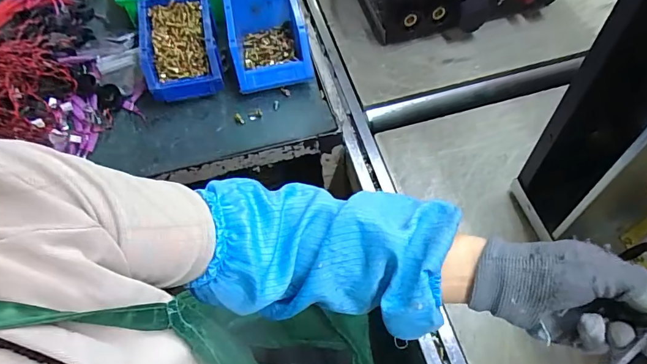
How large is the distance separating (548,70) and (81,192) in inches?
26.99

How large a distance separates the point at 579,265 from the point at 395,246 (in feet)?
0.404

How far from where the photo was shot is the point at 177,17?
2.093 ft

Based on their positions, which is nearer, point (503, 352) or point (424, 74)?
point (503, 352)

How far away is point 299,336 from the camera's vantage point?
525 millimetres

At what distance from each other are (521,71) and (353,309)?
0.511m

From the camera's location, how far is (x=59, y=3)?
746 mm

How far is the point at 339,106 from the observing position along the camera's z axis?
0.635 meters

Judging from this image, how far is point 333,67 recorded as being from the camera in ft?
2.246

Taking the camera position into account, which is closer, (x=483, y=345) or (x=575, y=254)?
(x=575, y=254)

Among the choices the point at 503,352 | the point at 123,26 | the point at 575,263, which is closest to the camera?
the point at 575,263

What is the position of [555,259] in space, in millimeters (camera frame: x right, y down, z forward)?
(163, 54, 290)

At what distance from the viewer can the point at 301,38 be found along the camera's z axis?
1.958ft

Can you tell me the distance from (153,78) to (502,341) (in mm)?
549

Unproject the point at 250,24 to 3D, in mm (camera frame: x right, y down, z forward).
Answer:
(-117, -251, 689)

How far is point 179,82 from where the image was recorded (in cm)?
59.8

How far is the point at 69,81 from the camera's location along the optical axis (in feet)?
2.000

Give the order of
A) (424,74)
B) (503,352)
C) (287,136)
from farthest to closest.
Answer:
(424,74)
(287,136)
(503,352)

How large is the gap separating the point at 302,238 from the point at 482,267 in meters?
0.140

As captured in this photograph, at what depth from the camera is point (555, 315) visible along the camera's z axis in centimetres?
30.3

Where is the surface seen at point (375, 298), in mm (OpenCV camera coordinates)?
(43, 97, 342)

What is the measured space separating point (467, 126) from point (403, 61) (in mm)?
159

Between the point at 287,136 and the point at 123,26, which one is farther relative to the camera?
the point at 123,26
